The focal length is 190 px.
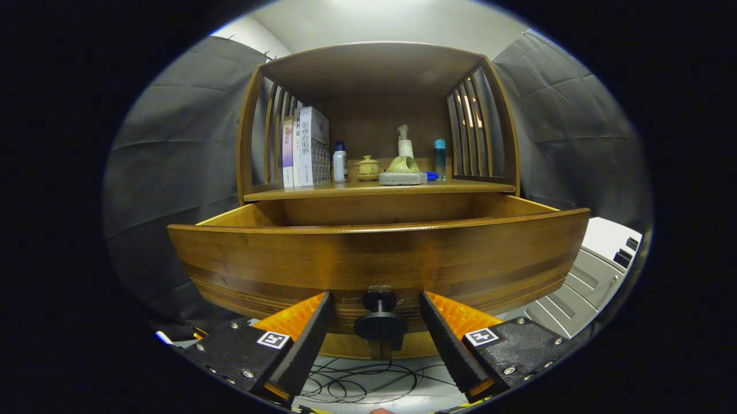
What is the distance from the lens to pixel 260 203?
34.0cm

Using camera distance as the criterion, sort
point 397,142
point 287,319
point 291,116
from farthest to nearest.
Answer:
point 397,142 > point 291,116 > point 287,319

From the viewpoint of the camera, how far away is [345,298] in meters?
0.149

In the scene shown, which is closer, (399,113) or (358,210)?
(358,210)

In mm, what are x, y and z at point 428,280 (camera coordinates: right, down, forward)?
(45, 63, 143)

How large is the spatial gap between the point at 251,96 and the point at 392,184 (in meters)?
0.383

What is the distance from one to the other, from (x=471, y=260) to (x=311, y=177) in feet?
1.381

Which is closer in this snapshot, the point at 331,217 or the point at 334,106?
the point at 331,217

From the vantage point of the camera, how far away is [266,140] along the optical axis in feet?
1.232

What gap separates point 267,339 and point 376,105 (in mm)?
732

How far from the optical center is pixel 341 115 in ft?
1.917

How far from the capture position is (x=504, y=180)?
320 millimetres

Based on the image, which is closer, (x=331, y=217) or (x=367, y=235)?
(x=367, y=235)

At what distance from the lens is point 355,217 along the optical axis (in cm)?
43.9

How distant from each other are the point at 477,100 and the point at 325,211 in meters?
0.509

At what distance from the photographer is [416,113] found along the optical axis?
0.574 metres

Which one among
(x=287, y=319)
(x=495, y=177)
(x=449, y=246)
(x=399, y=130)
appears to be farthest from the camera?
(x=399, y=130)

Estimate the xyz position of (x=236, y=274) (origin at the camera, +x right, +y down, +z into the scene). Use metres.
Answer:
(-0.143, 0.071, 0.148)

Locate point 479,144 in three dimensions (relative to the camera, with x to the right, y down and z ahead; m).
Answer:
(0.276, -0.213, 0.406)

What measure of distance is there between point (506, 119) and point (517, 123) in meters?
0.957

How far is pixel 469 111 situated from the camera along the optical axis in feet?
1.378

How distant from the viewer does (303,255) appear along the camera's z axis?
0.453 ft

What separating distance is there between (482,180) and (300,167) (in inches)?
18.34
